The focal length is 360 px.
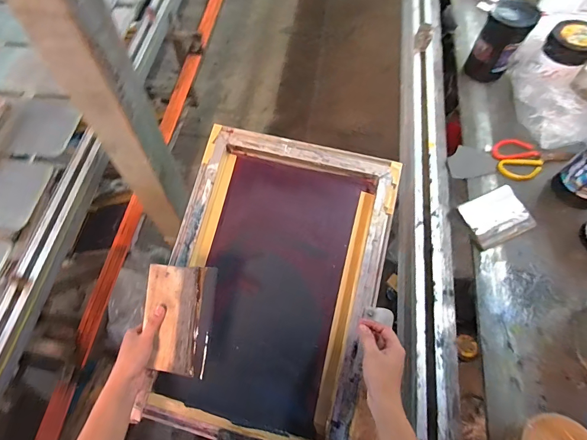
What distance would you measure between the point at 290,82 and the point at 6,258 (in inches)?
69.98

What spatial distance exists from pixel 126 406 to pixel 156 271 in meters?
0.216

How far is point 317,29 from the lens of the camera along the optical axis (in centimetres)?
228.4

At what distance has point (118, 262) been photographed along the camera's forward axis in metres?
1.030

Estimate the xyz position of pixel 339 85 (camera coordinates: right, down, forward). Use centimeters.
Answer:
(24.2, -73.5, 205.3)

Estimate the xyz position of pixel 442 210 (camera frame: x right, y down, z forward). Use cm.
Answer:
(32.7, -1.8, 84.1)

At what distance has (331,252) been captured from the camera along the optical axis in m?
0.710

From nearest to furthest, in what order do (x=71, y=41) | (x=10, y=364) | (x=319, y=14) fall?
(x=71, y=41)
(x=10, y=364)
(x=319, y=14)

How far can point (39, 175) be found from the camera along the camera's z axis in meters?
0.863

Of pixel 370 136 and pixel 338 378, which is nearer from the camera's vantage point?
pixel 338 378

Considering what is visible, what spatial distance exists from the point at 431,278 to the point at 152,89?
6.262ft

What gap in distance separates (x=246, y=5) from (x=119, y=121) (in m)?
2.048

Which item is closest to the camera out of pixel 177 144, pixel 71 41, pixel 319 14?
pixel 71 41

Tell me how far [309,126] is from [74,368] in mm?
1654

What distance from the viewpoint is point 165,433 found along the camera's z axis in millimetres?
1228

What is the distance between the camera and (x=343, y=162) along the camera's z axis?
75.0 cm

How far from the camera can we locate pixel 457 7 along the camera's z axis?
1.205 metres

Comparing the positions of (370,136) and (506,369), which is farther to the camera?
(370,136)

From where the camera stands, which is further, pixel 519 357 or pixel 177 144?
pixel 177 144

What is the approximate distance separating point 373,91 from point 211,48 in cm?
101.0

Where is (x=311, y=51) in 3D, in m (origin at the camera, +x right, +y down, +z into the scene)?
(0.093, -0.995, 2.203)

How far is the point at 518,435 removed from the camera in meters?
0.595

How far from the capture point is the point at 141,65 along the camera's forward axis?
1.059m
